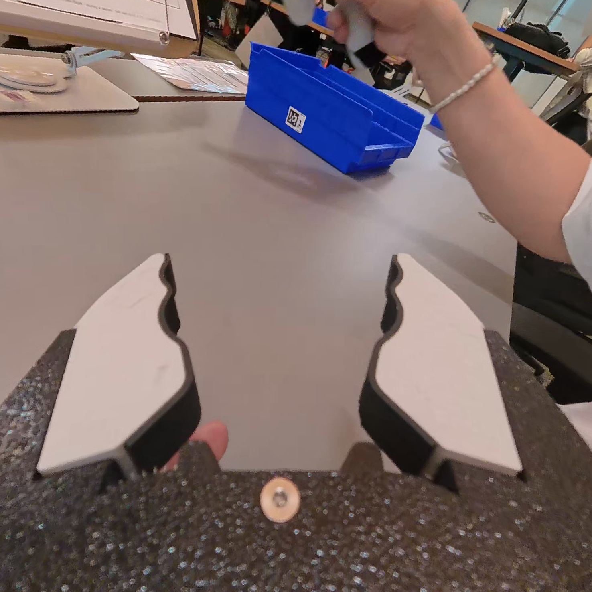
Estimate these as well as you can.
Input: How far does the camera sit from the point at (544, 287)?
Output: 108.9 cm
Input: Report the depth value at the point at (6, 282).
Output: 19.9 cm
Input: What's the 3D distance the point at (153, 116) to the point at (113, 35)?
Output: 13.2 cm
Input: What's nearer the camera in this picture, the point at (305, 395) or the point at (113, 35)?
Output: the point at (305, 395)
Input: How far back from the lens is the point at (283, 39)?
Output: 299.6 cm
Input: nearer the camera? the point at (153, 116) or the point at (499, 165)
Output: the point at (499, 165)
